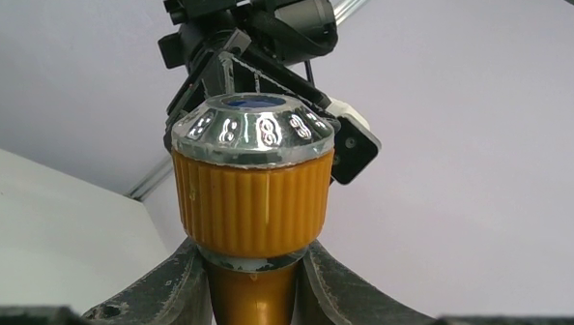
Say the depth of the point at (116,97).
around 81.2 centimeters
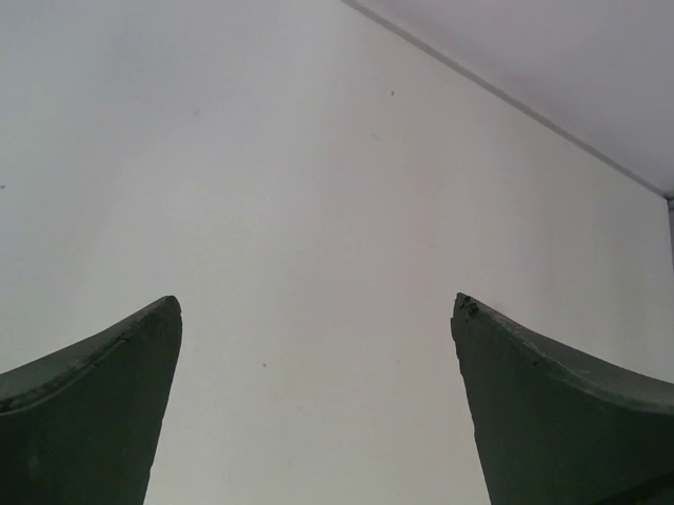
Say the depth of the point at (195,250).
around 43.6 centimeters
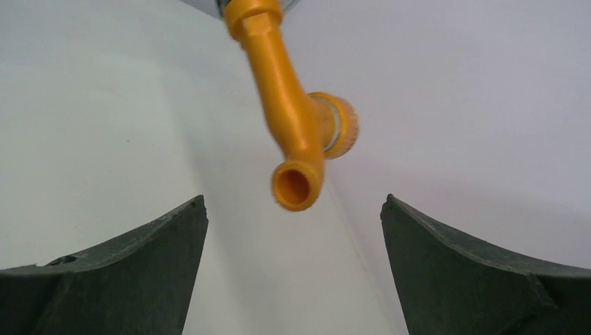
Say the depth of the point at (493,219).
around 61.3 centimeters
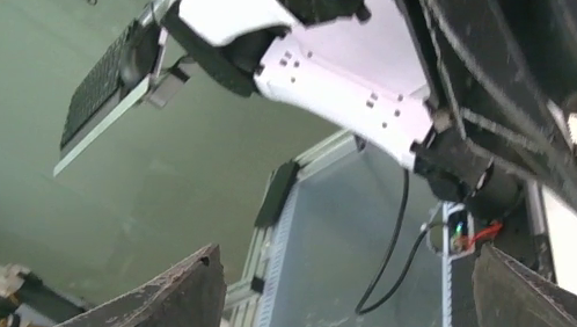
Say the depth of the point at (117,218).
around 178.4 centimeters
